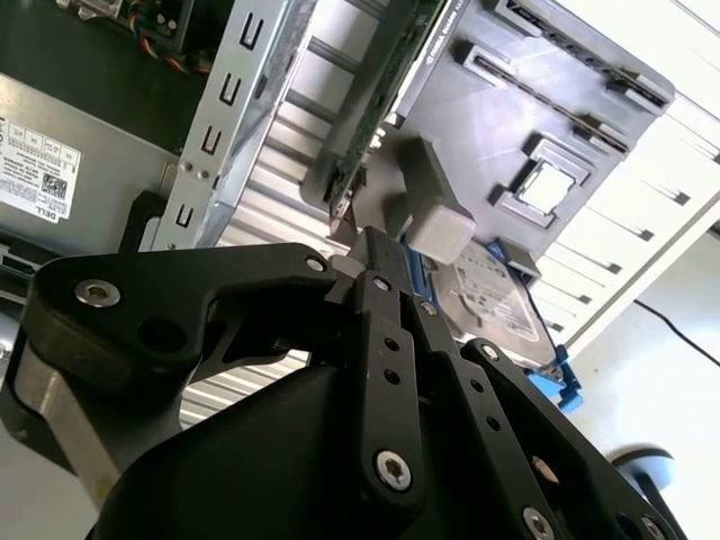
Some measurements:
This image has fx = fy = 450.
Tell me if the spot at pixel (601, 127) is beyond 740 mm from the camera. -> No
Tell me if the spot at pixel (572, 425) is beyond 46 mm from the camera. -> Yes
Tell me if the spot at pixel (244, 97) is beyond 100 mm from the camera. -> Yes
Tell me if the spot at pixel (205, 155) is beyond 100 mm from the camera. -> Yes
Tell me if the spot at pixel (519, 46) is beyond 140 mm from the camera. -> Yes
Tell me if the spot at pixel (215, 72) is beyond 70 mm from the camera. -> Yes
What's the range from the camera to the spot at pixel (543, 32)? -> 292 mm
